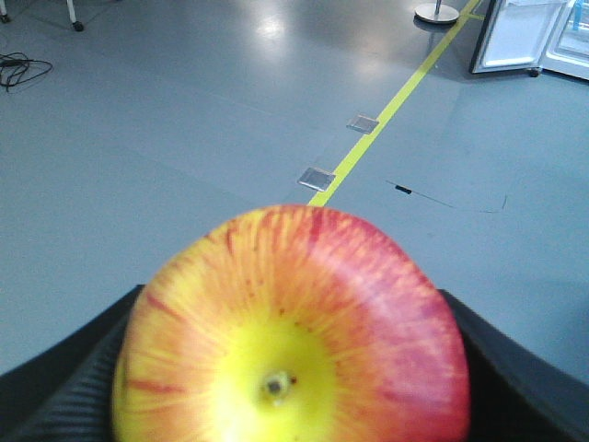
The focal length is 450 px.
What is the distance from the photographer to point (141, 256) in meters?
1.516

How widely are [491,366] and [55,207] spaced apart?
71.92 inches

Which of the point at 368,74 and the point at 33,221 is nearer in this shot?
the point at 33,221

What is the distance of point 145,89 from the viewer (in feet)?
7.423

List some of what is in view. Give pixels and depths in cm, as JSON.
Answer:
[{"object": "apple", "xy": [295, 332], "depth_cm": 8.8}]

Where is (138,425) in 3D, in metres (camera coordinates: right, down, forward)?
(-0.027, 0.039, 0.081)

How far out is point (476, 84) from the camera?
2.341m

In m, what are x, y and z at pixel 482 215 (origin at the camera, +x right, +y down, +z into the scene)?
(0.699, 0.030, 1.682)

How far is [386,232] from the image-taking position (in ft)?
5.306

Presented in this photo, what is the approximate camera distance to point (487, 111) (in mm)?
2166

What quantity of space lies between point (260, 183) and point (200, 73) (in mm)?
930

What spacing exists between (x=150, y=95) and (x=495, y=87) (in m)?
1.726

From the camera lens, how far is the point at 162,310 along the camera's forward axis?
0.089 meters

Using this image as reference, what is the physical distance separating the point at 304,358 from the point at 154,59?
2.645m

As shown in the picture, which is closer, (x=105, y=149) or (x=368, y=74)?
(x=105, y=149)

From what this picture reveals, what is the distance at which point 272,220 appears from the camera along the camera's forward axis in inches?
3.91

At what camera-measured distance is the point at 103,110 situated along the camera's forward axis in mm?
2131

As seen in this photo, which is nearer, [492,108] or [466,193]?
[466,193]
